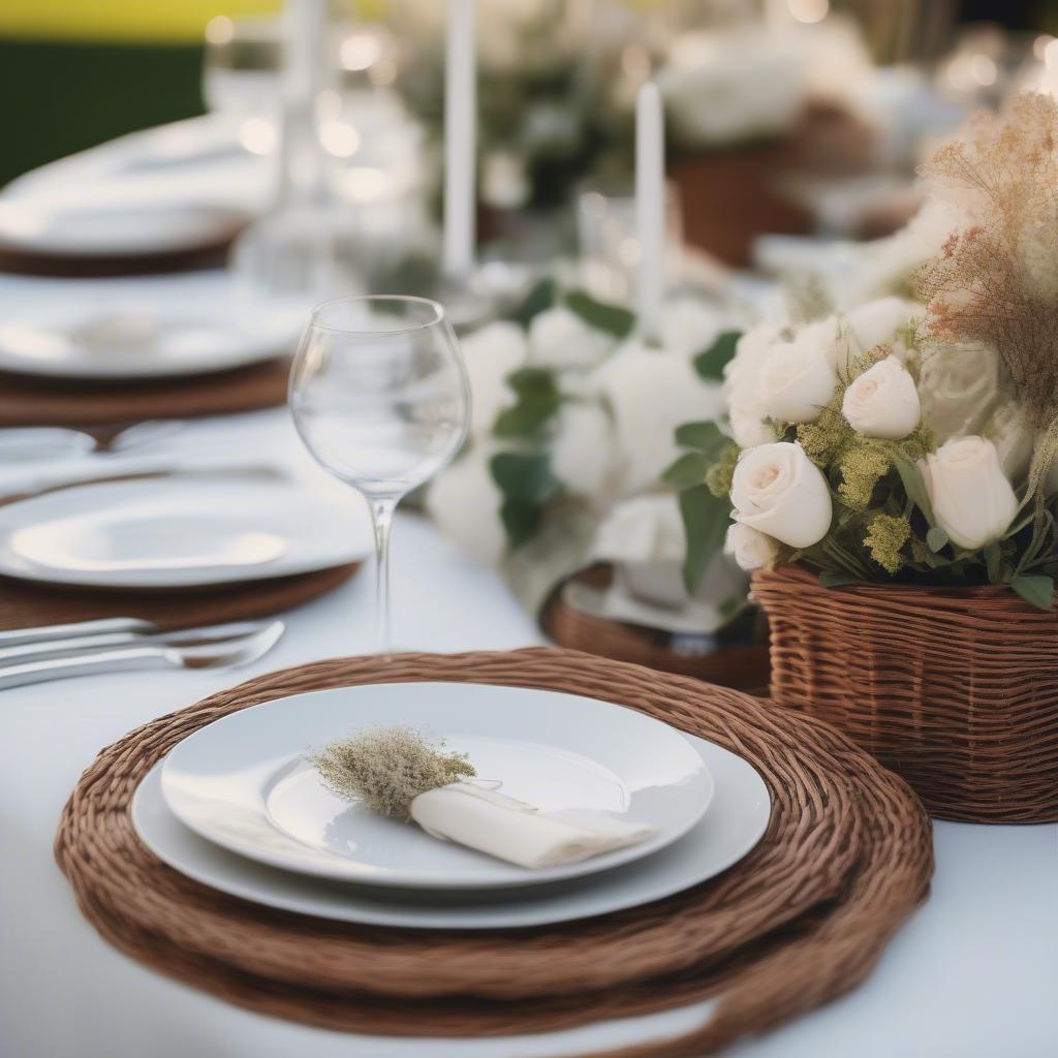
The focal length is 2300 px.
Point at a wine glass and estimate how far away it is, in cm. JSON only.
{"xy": [379, 406], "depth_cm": 117.8}
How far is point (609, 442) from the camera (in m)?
1.41
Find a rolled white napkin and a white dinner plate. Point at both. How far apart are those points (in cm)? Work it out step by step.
Rolled white napkin: at (519, 827), depth ≈ 97.7 cm
White dinner plate: at (476, 910), depth ≈ 95.9 cm
Difference in the image plane ≈ 3.7 cm
Depth difference = 97.7 - 95.9 = 1.8 cm
Distance = √(difference in the image plane² + depth difference²) = √(3.7² + 1.8²) = 4.1 cm
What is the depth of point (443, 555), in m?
1.49
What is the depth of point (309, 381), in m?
1.17
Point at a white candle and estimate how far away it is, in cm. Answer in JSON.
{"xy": [651, 207], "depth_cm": 156.8}
